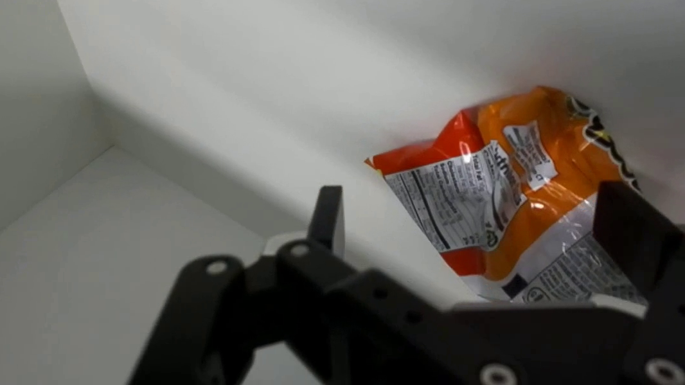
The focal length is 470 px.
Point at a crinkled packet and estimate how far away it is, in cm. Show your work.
Location: (495, 184)
Edge pixels: (445, 261), (627, 167)
Size in the image = sqrt((627 - 445)**2 + (261 - 167)**2) = 205 px
Physical size ~ 9.1 cm
Distance = focal length * physical size / size in the image = 470 * 9.1 / 205 = 20.9 cm
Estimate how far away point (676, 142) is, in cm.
17.5
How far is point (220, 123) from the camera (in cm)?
32.9
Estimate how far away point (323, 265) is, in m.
0.105
